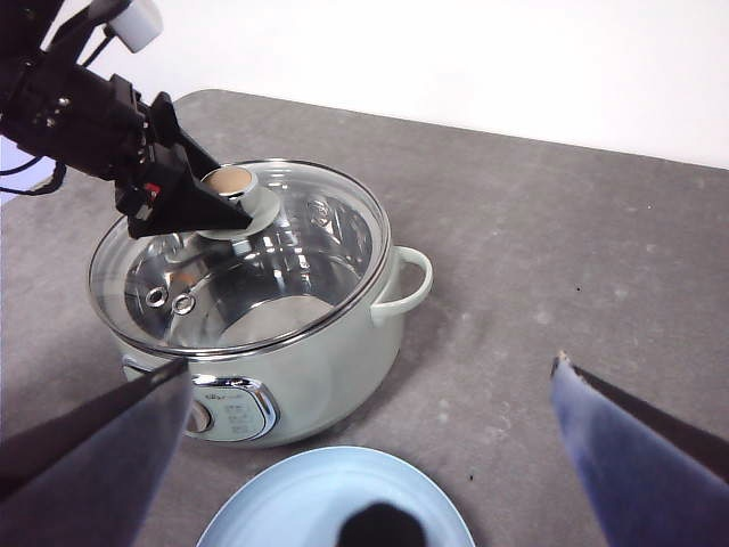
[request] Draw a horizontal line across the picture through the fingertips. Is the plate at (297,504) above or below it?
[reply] below
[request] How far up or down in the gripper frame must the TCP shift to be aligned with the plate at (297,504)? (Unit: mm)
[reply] down by 232
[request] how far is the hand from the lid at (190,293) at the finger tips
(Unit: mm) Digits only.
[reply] 381
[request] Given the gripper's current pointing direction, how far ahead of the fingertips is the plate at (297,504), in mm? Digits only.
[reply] 185
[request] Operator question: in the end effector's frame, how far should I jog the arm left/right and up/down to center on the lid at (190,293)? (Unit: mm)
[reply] left by 168; down by 118
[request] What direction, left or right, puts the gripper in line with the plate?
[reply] left
